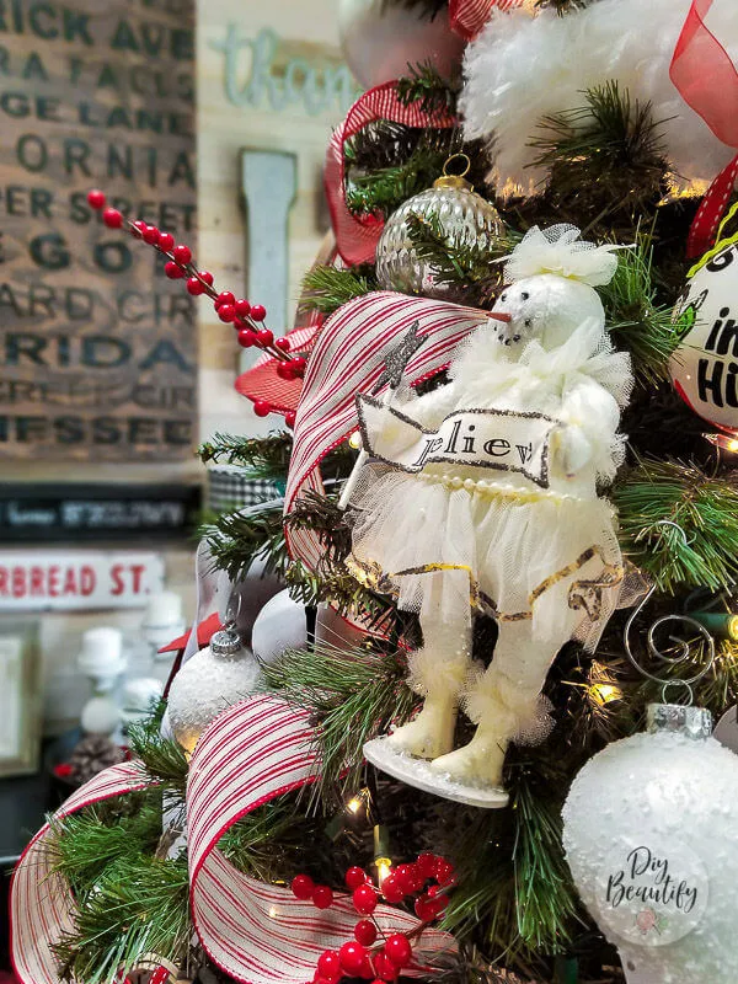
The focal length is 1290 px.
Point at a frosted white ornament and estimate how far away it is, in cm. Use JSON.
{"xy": [210, 685], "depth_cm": 84.6}
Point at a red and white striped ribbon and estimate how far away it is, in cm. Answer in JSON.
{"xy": [361, 373], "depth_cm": 68.3}
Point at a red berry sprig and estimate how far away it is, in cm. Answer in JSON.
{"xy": [220, 299], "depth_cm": 72.3}
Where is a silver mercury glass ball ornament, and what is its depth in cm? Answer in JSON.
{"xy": [454, 226], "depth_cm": 72.2}
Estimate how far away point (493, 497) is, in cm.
59.8
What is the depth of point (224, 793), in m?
0.700
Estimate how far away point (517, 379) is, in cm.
61.3
